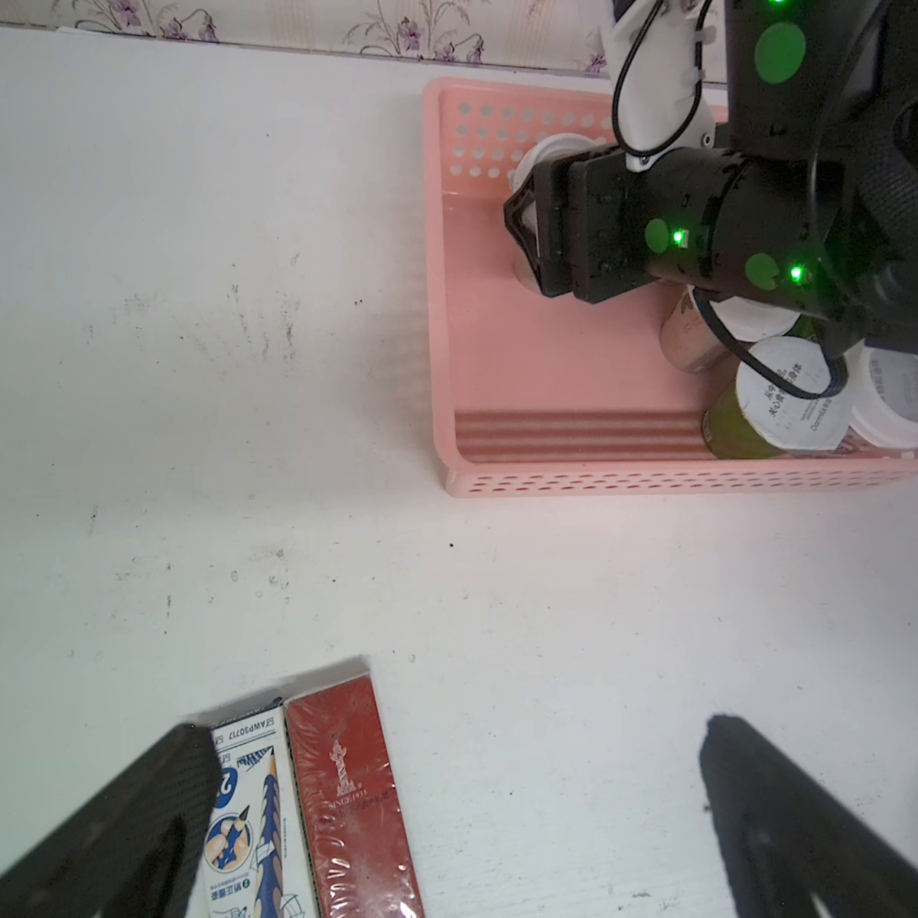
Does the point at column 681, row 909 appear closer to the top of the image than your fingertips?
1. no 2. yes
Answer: 1
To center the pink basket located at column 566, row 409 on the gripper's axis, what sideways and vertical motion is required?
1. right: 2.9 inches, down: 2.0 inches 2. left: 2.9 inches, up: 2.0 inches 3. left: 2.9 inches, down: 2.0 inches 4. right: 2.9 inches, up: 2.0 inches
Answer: 1
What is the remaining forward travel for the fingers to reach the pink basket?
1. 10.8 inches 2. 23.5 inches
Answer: 1
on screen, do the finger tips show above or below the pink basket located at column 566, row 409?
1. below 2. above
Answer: 1
